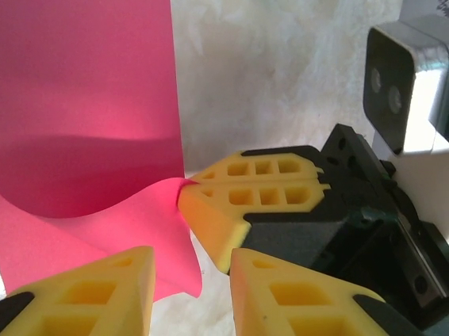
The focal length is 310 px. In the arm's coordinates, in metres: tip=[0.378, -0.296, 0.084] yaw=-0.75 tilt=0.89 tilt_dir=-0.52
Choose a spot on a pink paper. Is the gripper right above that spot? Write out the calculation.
Pink paper: pixel (59, 58)
Spot straight below the gripper: (76, 200)
Error right in the image ≈ -0.001 m
Error up in the image ≈ 0.059 m
Image right, in the arm's axes = (cos(yaw), sin(yaw)) = (cos(-0.75), sin(-0.75)) = (0.732, -0.682)
Image up, in the arm's axes = (-sin(yaw), cos(yaw)) = (0.682, 0.732)
Move = error right · image right + error up · image up = -0.001 · (0.732, -0.682) + 0.059 · (0.682, 0.732) = (0.040, 0.044) m
New position = tip + move = (0.378, -0.296) + (0.040, 0.044) = (0.418, -0.252) m
Length of the move = √(0.040² + 0.044²) = 0.059 m
Lined up (within 0.02 m)? 0.059 ≥ 0.02, so no
